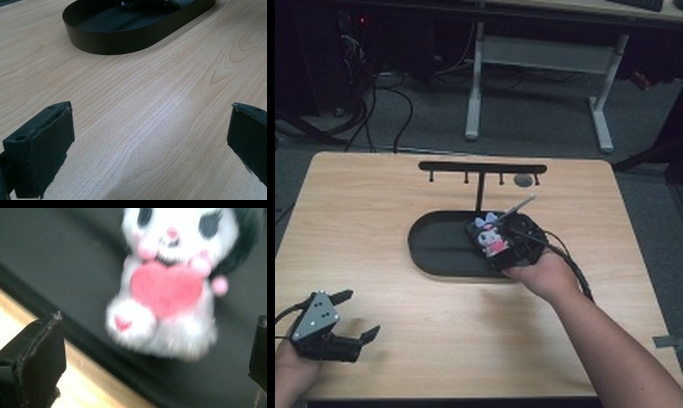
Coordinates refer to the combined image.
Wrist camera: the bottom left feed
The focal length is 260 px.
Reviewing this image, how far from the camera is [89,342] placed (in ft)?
0.520

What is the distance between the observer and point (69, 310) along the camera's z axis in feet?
0.535

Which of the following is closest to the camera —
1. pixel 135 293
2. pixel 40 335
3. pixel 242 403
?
pixel 40 335

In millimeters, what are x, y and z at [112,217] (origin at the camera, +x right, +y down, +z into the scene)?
(-14, -60, 173)

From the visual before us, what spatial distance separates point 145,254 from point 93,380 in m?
0.083

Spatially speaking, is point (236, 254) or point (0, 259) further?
point (0, 259)

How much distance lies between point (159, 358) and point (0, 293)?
0.361 feet

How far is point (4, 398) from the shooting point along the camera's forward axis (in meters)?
0.064

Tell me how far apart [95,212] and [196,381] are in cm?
12.7

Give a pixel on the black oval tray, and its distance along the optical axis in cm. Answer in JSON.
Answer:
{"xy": [4, 251], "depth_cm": 17.1}

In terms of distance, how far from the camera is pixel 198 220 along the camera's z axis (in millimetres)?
121

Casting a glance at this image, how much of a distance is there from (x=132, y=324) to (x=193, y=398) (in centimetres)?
7.1

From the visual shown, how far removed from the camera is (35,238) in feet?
0.564

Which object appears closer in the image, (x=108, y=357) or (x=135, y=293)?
(x=135, y=293)

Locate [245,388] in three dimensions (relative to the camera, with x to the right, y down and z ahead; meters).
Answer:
(0.067, 0.049, 0.152)

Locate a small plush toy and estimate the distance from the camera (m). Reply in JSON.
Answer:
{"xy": [170, 269], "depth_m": 0.118}

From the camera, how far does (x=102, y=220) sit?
173 millimetres

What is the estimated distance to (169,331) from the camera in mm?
114

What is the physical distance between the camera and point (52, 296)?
0.165 meters
